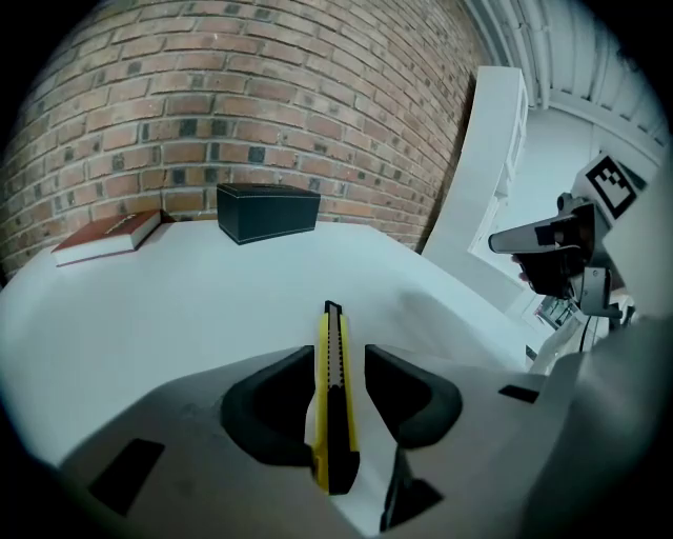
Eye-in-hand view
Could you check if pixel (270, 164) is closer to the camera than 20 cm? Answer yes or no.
no
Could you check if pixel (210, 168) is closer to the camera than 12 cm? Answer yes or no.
no
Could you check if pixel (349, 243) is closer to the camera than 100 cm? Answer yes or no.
yes
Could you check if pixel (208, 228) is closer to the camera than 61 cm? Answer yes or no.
yes
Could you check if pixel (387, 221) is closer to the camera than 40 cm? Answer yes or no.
no
